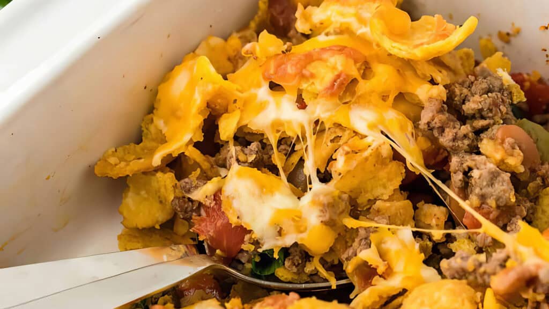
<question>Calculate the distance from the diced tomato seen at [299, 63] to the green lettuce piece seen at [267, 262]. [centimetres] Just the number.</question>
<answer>7.1</answer>
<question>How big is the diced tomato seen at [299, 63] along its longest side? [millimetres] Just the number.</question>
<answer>37</answer>
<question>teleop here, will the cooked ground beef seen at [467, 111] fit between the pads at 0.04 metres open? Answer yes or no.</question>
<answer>Yes</answer>
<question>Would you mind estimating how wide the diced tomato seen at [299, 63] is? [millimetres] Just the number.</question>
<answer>17</answer>
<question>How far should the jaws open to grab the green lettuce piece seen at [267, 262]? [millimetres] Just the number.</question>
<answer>8</answer>
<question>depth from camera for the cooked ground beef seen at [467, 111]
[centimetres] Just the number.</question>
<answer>28.8</answer>
